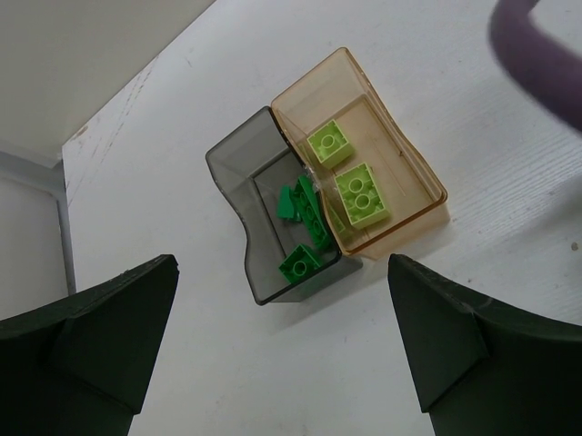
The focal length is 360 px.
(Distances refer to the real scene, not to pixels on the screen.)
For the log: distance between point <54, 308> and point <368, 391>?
The distance of point <54, 308> from point <368, 391> is about 254 mm.
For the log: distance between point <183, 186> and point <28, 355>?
The distance of point <183, 186> from point <28, 355> is about 390 mm.
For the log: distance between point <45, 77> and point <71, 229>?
The distance of point <45, 77> from point <71, 229> is about 223 mm.
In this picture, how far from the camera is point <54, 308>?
The distance from the camera to point <54, 308> comes out to 90 mm.
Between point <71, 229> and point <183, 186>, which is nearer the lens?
Checking point <183, 186> against point <71, 229>, the one with less depth is point <183, 186>.
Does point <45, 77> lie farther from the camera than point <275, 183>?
Yes.
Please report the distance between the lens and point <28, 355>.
The z-distance from the camera to point <28, 355> is 69 mm.
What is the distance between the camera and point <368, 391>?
Along the camera's viewing axis, point <368, 391> is 283 mm out.
